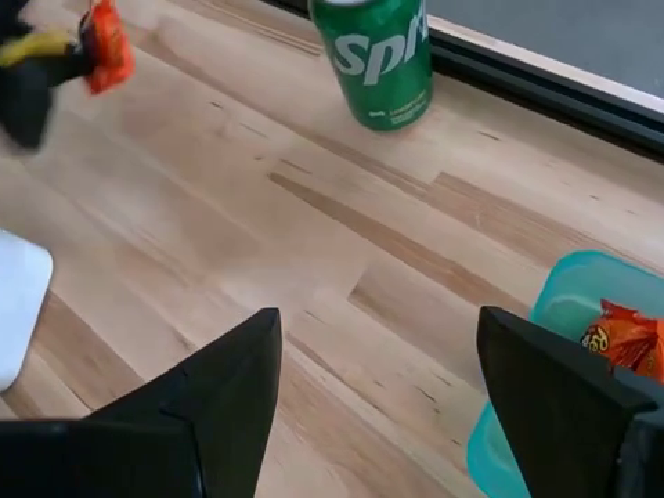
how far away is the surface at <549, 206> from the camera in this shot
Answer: Maybe 292 mm.
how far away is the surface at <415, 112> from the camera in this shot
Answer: Maybe 321 mm.
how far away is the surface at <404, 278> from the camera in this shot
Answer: Maybe 305 mm.
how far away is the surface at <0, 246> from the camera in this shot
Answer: Maybe 340 mm.
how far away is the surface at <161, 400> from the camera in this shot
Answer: Maybe 63 mm.
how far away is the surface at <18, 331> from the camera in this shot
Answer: Maybe 359 mm.
